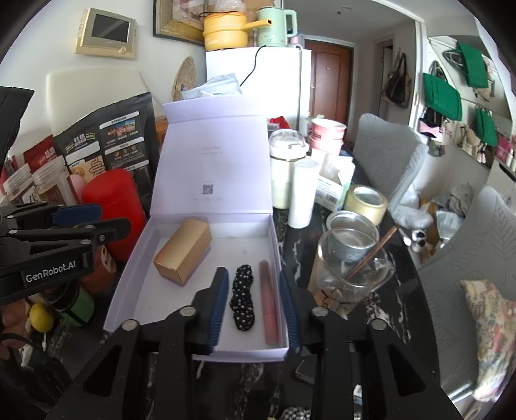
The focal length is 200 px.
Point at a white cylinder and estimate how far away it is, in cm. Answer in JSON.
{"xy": [305, 169], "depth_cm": 31.5}
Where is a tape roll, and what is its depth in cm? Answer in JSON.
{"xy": [370, 197], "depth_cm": 41.6}
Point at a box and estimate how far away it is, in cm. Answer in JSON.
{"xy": [183, 251], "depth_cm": 26.9}
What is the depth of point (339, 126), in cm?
40.6
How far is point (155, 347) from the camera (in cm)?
6.0
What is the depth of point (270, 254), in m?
0.322
